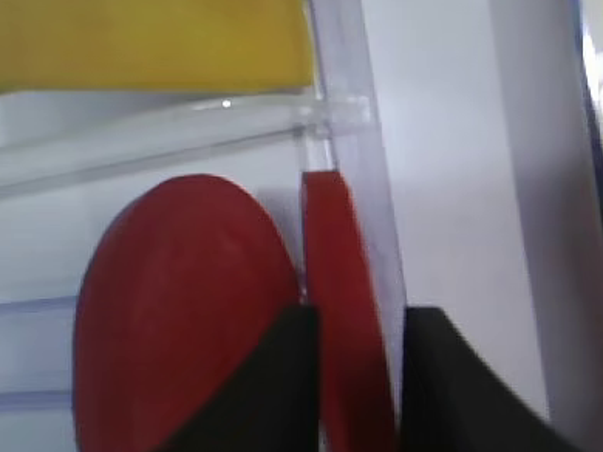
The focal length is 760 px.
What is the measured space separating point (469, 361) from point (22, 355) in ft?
0.63

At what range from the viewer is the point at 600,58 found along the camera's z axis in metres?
0.17

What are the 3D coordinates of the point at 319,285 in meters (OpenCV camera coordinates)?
(0.003, 0.010, 0.123)

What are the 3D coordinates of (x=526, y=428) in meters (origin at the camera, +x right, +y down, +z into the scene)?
(0.024, 0.022, 0.081)

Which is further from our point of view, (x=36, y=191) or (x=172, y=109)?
(x=36, y=191)

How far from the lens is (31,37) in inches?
5.48

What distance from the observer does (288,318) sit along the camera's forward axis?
0.369 feet

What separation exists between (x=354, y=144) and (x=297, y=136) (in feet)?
0.06

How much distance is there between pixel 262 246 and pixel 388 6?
2.69 inches

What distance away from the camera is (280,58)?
7.19 inches

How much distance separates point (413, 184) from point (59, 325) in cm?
12.3

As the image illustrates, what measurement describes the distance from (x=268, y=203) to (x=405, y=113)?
46mm

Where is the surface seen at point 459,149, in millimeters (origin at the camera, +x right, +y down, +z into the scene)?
(39, -19, 185)

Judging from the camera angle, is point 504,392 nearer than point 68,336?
Yes

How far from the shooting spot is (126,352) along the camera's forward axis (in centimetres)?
13.9

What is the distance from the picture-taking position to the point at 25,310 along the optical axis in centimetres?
25.0

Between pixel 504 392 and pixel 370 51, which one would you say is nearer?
pixel 504 392

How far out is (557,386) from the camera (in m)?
0.18

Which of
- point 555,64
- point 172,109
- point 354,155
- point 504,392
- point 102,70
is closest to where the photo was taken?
point 504,392

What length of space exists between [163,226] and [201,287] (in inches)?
0.65

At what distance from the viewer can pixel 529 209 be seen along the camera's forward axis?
180mm

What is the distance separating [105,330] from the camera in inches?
5.37

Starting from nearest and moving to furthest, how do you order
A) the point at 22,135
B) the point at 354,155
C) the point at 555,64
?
the point at 555,64
the point at 354,155
the point at 22,135
